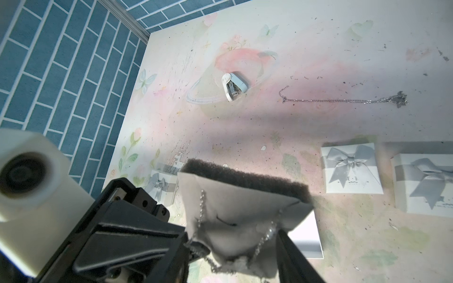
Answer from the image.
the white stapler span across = 4.9 cm.
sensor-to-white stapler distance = 40.0 cm.
